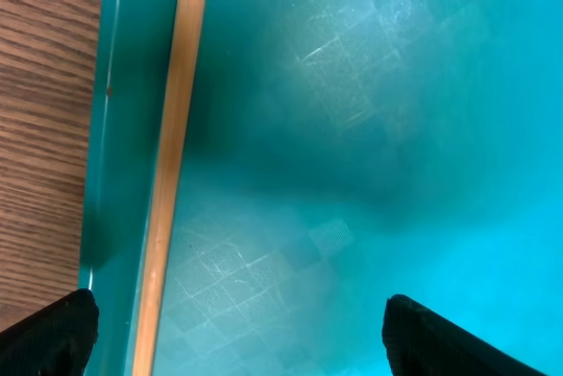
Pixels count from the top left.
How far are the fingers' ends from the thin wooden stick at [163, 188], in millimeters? 47 mm
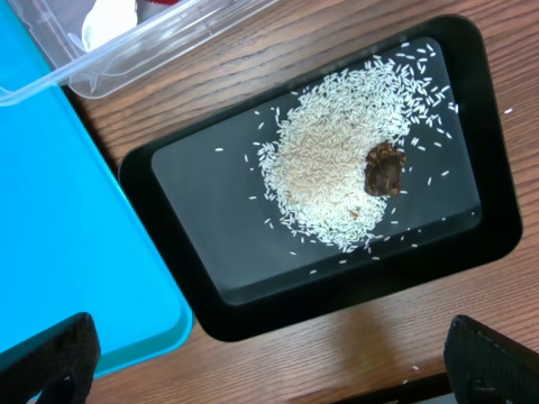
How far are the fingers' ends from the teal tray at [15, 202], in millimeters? 331 mm
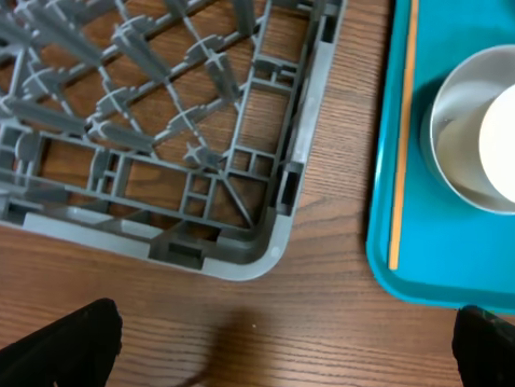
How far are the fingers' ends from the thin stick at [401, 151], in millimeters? 223 mm
